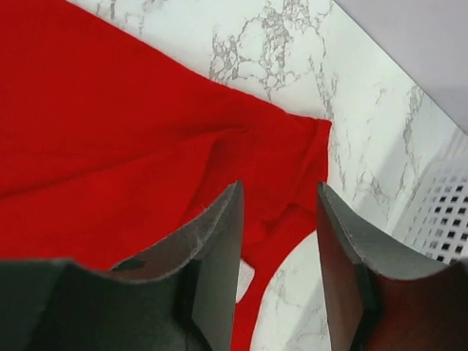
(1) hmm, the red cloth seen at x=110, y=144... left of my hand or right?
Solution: Looks like left.
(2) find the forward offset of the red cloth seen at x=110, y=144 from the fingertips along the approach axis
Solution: Roughly 7.0 cm ahead of the tips.
